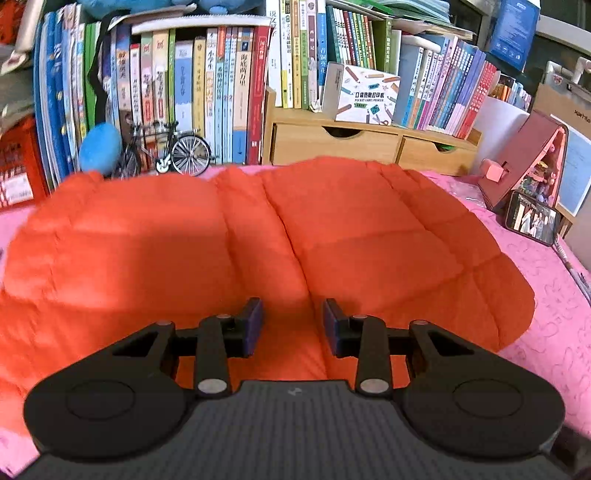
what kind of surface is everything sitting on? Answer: it's a surface covered with a pink patterned cloth.
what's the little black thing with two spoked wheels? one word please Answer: bicycle
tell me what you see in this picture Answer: a black two-fingered gripper is in front of a puffy orange quilted item on a pink cloth, with rows of books, a small model bicycle, wooden drawers and a phone behind it.
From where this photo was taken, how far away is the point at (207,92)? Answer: roughly 354mm
